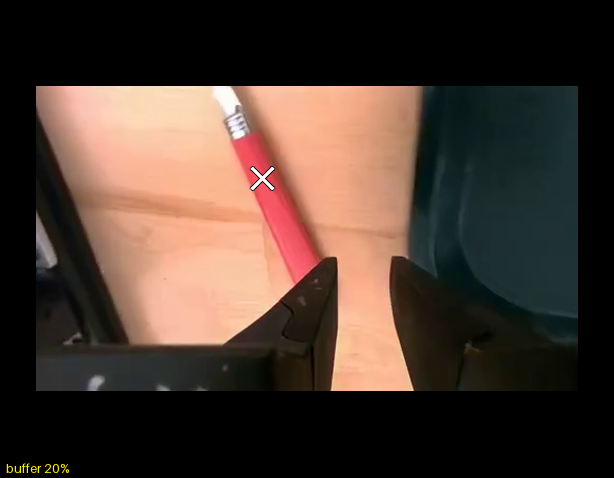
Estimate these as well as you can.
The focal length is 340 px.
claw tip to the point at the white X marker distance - 2.6 in
